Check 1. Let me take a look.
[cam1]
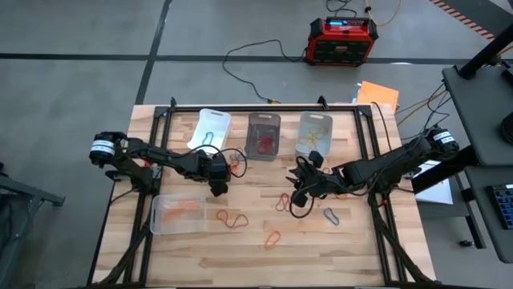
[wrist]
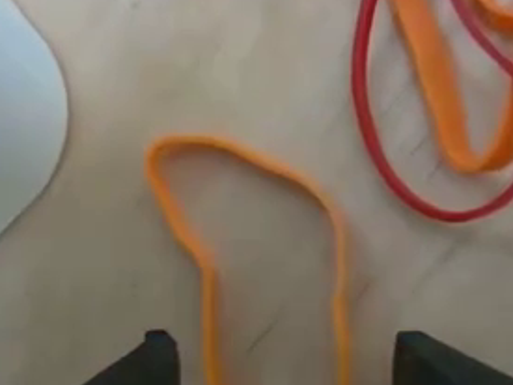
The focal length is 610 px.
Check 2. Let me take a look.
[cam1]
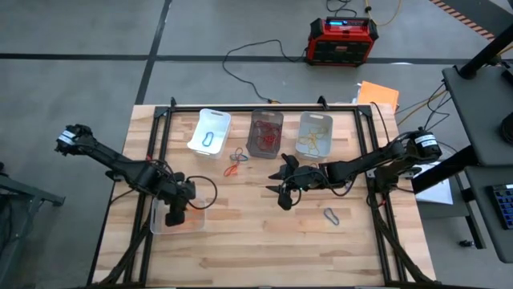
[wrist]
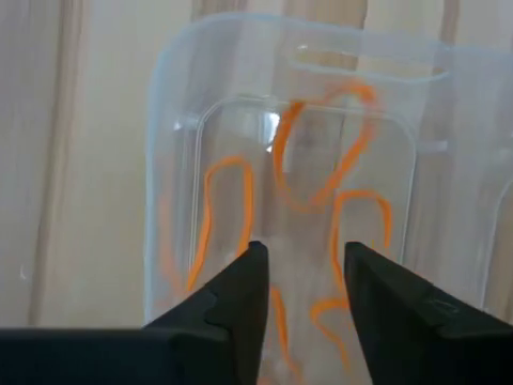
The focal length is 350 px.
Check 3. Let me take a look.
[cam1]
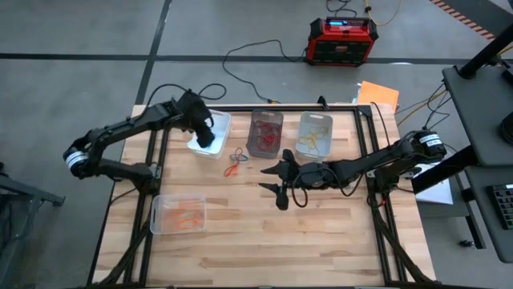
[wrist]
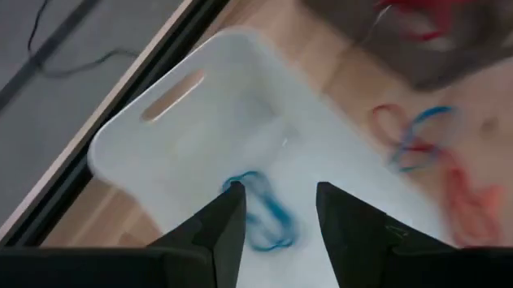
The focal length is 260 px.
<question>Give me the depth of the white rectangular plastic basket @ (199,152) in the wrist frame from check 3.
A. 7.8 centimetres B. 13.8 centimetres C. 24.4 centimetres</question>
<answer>C</answer>
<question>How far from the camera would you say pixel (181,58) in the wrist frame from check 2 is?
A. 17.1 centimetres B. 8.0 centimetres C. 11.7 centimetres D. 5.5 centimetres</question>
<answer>A</answer>
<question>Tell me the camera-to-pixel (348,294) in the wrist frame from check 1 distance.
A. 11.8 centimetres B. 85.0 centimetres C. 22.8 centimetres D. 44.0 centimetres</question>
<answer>A</answer>
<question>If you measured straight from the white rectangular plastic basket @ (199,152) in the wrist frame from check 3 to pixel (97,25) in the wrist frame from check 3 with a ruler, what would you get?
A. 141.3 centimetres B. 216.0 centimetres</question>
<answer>A</answer>
